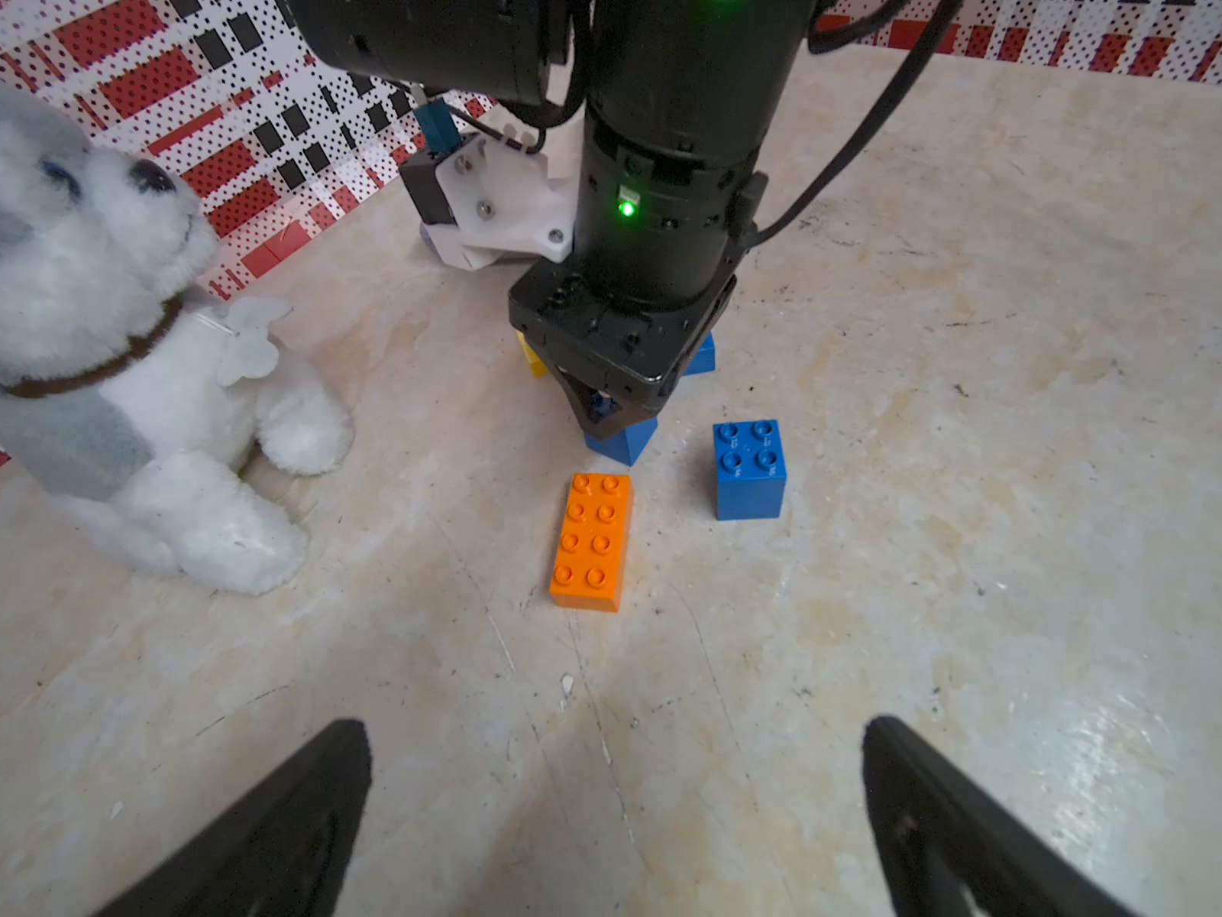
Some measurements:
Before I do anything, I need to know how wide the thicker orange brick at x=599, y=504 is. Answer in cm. 3 cm.
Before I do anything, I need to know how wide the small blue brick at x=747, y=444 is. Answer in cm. 3 cm.
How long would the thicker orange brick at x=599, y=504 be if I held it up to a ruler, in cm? 7 cm.
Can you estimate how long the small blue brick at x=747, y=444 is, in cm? 5 cm.
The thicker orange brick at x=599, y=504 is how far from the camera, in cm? 27 cm.
